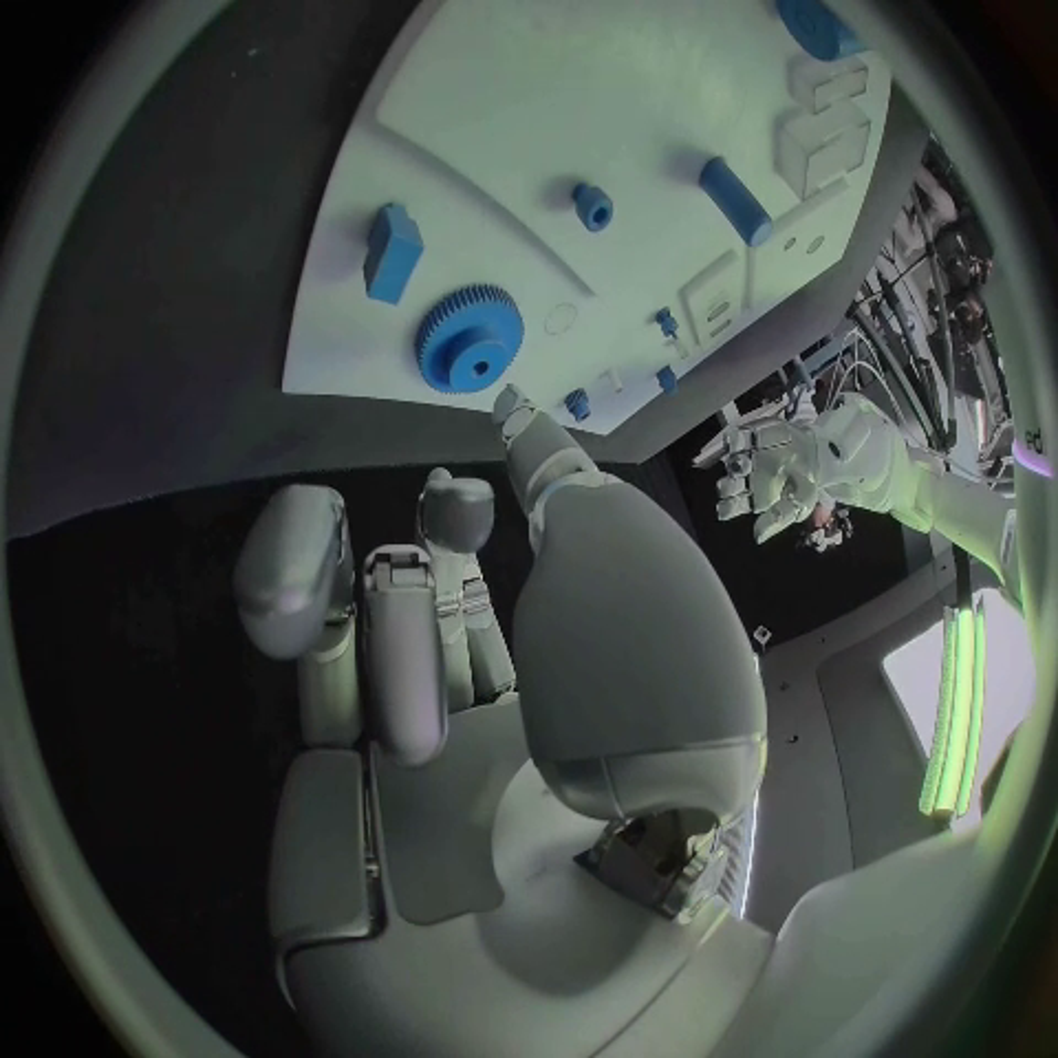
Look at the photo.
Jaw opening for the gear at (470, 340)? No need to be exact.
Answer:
2 inches
